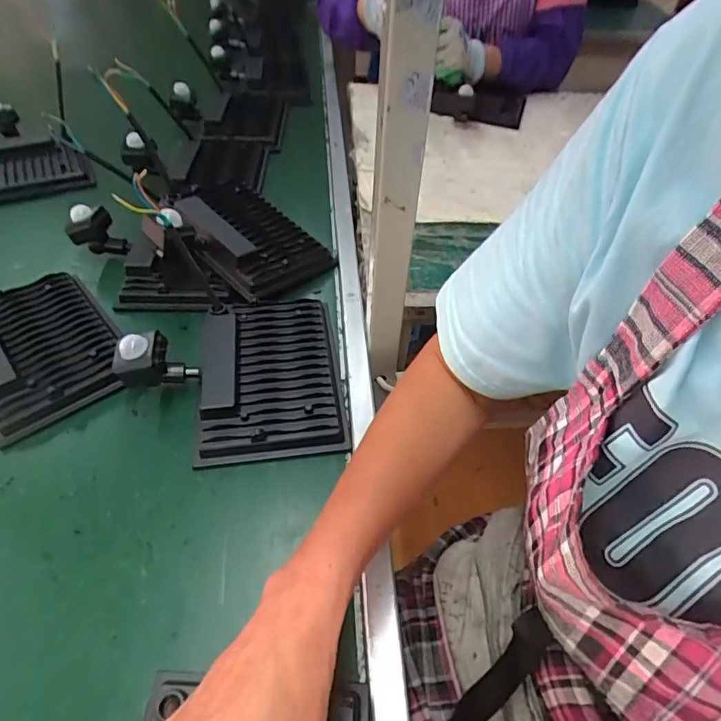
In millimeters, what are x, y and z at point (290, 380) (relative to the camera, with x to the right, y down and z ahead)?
(-63, 18, 450)

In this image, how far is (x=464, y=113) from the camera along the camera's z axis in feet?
2.73

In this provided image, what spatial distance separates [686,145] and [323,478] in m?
0.32

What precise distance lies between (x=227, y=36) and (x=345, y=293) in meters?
0.89

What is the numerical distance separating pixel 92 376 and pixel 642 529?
1.421ft

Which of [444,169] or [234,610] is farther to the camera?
[444,169]

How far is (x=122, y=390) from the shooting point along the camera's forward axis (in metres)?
0.45

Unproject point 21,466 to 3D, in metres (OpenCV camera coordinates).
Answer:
(-0.275, 0.086, 0.406)

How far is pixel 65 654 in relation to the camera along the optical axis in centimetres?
31.8

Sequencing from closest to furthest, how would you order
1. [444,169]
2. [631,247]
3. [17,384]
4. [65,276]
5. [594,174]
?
[631,247]
[594,174]
[17,384]
[65,276]
[444,169]

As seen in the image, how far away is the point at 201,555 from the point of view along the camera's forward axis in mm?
360

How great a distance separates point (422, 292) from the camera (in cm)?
56.0

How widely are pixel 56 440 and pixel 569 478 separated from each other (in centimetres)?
40.4

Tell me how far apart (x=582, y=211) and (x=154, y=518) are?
35.2 cm

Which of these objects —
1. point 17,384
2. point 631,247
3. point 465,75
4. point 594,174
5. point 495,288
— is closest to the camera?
point 631,247

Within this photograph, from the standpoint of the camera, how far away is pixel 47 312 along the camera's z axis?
1.647 feet

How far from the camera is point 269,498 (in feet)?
1.29

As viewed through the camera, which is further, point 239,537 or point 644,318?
point 239,537

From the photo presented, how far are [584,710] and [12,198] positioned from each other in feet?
2.66

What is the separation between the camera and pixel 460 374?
35.7 centimetres

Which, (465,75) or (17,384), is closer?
(17,384)

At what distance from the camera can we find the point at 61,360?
0.46 m

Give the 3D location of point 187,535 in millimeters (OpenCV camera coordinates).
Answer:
(-128, 129, 370)
